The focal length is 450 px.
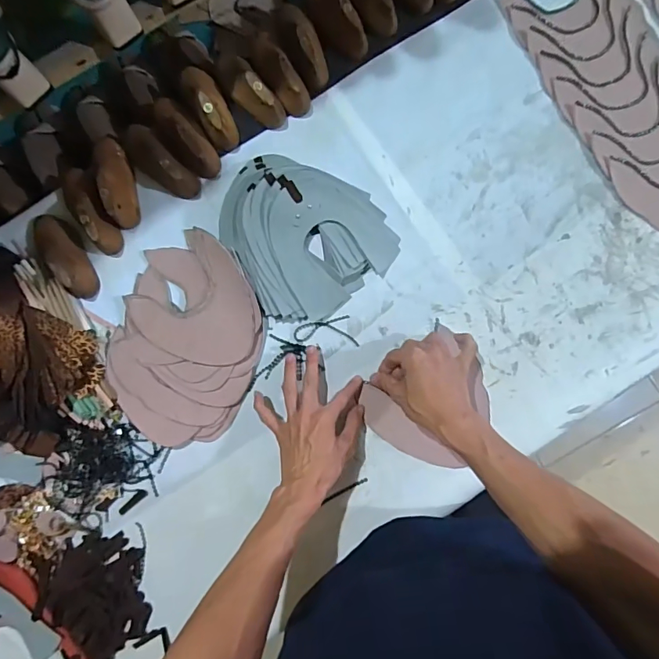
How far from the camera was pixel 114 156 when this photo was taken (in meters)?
0.640

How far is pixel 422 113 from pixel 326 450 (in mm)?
497

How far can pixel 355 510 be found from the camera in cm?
57.9

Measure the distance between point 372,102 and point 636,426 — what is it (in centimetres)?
123.5

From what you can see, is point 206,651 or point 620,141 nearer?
point 206,651

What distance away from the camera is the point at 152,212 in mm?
659

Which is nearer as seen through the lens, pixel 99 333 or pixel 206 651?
pixel 206 651

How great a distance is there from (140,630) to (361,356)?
1.503ft

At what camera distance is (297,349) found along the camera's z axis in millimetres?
613

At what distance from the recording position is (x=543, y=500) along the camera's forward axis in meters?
0.376

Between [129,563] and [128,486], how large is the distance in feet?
0.322

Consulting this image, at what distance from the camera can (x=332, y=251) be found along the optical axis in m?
0.595

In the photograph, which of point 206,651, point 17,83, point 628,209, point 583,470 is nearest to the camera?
point 206,651

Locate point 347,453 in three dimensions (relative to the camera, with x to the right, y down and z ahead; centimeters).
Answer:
(2.2, 14.7, 53.2)

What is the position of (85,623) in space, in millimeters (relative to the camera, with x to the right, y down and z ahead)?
(-307, 370, 565)

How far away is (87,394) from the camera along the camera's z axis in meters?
0.592

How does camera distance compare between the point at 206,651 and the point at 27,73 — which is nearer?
the point at 206,651

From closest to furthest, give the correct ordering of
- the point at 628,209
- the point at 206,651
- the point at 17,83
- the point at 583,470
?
the point at 206,651, the point at 17,83, the point at 628,209, the point at 583,470

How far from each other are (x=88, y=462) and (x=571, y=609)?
22.12 inches

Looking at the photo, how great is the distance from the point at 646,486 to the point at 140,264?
143.6 cm

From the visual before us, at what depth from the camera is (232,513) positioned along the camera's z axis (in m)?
0.592

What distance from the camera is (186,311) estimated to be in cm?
62.6

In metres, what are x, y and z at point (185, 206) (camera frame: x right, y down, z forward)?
(-0.210, -0.180, 0.653)
